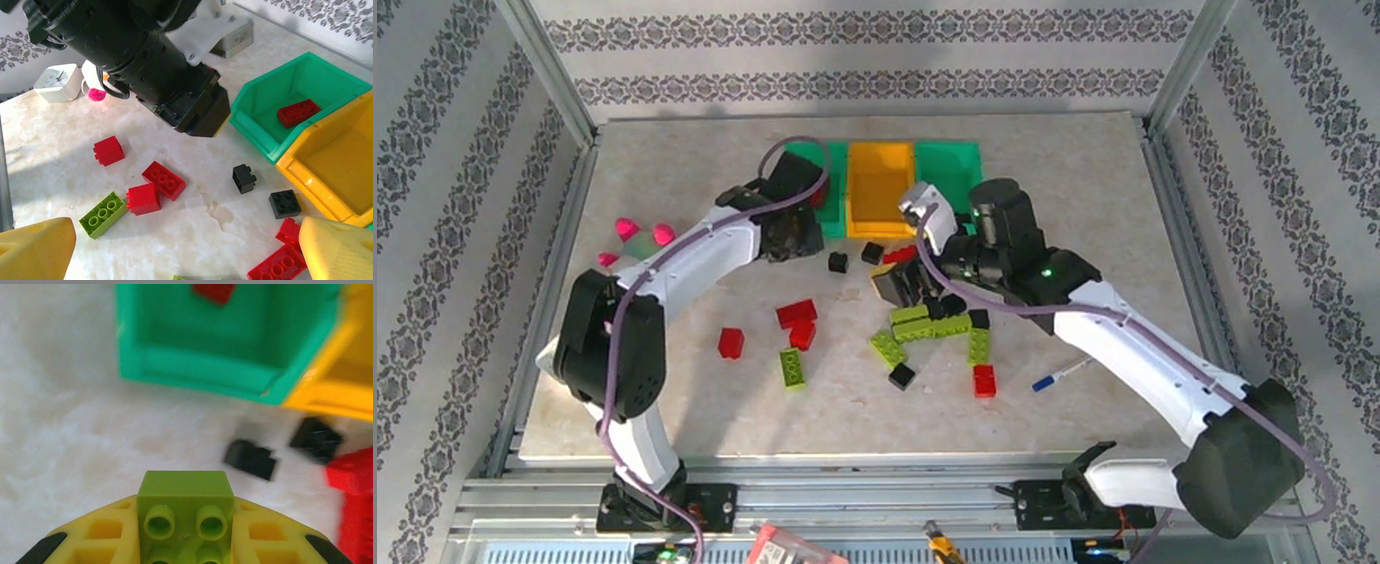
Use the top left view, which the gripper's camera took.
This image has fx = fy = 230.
Input: Does the white cube at pixel (58, 81) measure wider than 2 inches across? Return JSON.
Output: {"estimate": true}
Input: Give the depth of the white cube at pixel (58, 81) relative to the camera. I need it in inches. Round it. Return JSON.
Output: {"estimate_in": 21}
